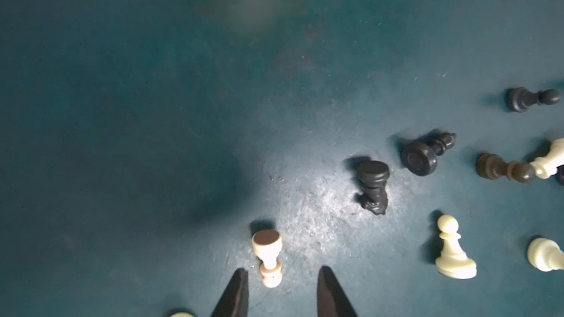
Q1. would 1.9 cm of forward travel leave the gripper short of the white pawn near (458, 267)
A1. yes

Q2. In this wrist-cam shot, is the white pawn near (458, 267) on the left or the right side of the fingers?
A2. I'd say right.

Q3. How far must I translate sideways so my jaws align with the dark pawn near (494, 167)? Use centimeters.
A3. It's 13.3 cm to the right.

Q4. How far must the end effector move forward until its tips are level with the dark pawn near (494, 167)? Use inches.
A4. 2.9 in more.

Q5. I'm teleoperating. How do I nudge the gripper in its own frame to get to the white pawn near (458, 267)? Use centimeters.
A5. Shift 10.5 cm to the right, 4.1 cm down and 4.1 cm forward.

